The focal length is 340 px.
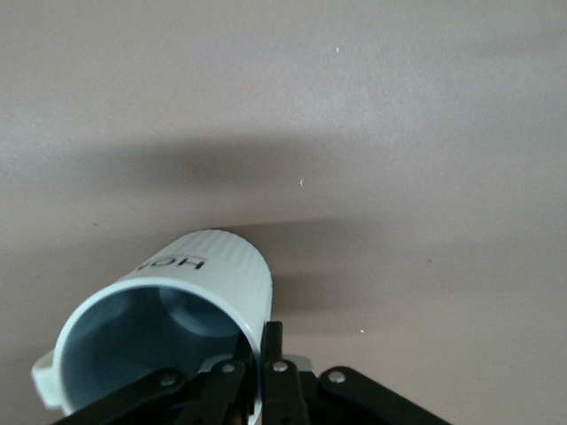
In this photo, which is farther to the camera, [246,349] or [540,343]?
[540,343]

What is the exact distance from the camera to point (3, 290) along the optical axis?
0.764 feet

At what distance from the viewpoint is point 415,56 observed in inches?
7.66

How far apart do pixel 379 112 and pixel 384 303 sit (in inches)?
4.90

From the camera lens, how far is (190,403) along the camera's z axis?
0.092 meters

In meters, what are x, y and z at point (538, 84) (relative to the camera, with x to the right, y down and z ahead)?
(0.146, -0.075, 0.197)

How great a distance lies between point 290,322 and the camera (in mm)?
235

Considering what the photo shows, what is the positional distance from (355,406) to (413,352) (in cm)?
16.5

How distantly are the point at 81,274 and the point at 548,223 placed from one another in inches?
12.09

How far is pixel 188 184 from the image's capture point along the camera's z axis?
0.702 ft

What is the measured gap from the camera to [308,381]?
0.381 ft

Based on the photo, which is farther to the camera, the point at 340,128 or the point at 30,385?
the point at 30,385

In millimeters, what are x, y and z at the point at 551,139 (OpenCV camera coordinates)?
(160, -45, 204)

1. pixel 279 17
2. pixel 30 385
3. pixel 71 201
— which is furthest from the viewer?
pixel 30 385

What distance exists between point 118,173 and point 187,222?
5.2 cm

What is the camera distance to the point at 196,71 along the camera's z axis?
0.198m

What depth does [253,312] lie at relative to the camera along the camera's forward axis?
14.6 centimetres
